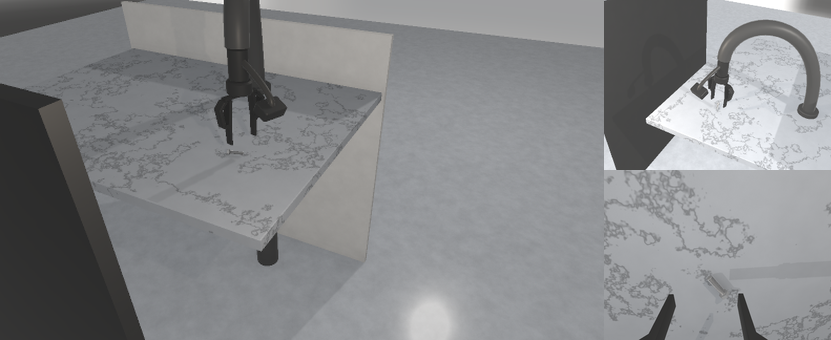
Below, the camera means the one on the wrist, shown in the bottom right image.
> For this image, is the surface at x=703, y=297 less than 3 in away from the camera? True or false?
false
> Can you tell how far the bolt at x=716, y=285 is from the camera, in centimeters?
17 cm
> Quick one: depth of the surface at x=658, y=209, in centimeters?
13 cm
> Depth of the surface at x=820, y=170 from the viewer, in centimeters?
13 cm
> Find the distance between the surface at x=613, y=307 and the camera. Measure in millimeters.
188 mm
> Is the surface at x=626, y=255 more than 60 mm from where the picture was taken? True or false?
true
